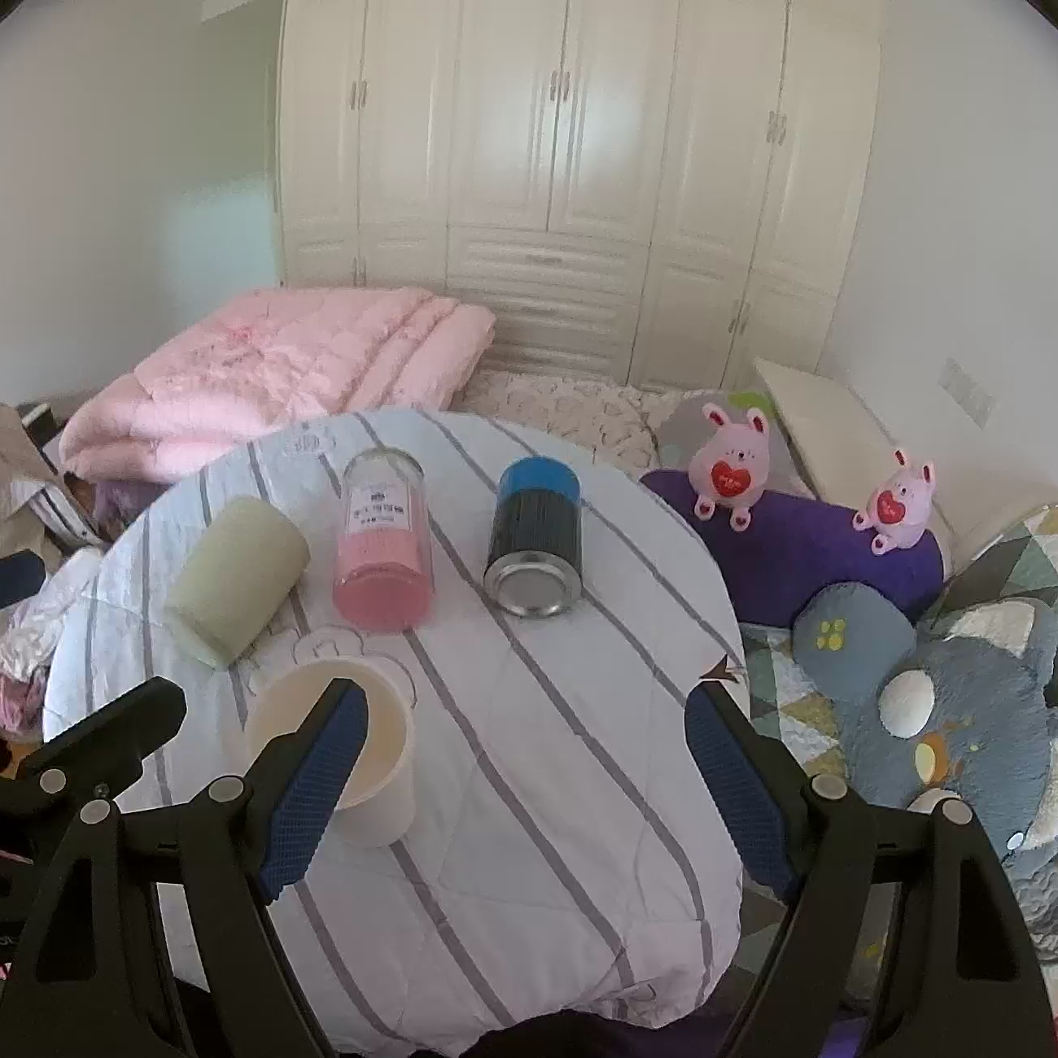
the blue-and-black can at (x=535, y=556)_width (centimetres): 5.9
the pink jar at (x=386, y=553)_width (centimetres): 6.0
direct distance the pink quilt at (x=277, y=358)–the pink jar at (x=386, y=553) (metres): 1.012
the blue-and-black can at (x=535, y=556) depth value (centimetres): 31.2
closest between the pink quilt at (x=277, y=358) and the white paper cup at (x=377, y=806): white paper cup
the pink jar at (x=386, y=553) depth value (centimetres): 29.7
